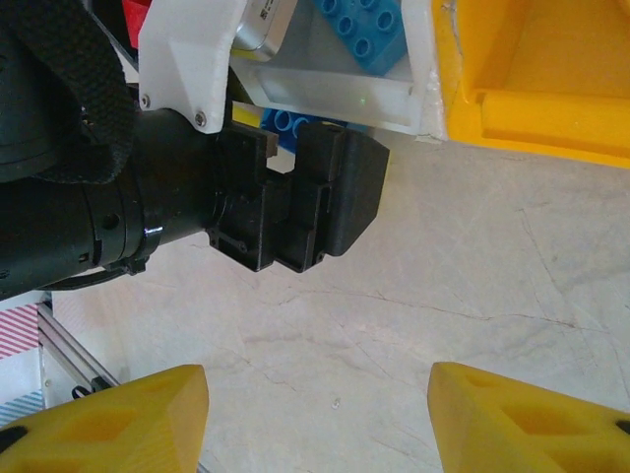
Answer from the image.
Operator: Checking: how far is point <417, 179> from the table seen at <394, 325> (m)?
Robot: 0.089
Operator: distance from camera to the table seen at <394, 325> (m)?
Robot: 0.235
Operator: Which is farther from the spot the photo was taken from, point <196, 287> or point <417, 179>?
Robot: point <196, 287>
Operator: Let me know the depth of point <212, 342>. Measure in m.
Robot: 0.353
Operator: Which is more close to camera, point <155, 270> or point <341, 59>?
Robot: point <341, 59>
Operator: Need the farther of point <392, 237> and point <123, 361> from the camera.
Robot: point <123, 361>
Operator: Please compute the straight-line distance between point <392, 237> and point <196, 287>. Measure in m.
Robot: 0.205
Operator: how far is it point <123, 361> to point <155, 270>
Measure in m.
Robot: 0.156
